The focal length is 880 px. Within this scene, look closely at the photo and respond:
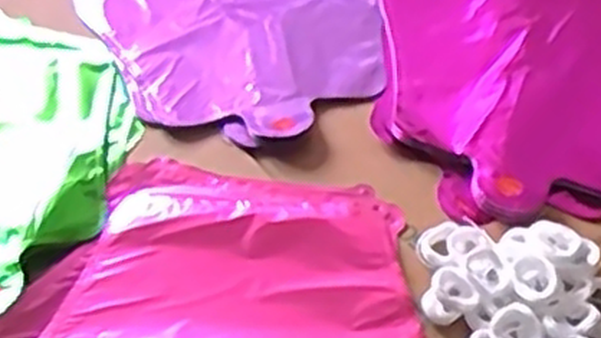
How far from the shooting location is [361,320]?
49.9cm

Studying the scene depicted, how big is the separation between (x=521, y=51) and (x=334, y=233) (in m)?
0.213

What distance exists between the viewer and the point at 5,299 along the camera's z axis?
1.668ft

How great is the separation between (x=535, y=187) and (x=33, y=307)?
1.028 feet

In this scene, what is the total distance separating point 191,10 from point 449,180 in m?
0.247

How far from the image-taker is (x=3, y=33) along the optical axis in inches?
26.99

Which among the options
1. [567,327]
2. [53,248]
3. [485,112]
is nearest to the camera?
[567,327]

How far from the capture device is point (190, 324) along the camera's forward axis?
0.505m

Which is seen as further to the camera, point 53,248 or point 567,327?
point 53,248

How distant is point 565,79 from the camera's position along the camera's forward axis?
24.42 inches

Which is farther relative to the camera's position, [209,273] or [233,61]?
[233,61]

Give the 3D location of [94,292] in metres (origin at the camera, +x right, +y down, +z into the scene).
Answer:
(-0.123, 0.074, 0.518)

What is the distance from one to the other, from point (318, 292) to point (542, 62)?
249mm

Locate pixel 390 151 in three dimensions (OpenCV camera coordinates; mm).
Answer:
(59, -12, 586)

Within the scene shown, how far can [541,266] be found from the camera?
1.630 feet

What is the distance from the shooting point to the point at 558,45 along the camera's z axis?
64.5 cm

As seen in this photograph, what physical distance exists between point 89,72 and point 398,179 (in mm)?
237

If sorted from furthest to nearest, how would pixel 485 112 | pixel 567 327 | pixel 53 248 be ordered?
pixel 485 112
pixel 53 248
pixel 567 327

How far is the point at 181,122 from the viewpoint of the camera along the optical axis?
23.57 inches

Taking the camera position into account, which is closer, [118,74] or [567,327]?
[567,327]

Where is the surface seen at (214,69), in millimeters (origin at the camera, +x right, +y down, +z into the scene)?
(-62, -71, 627)

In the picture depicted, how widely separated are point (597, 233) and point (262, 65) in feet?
0.828

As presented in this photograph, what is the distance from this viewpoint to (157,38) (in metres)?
0.665
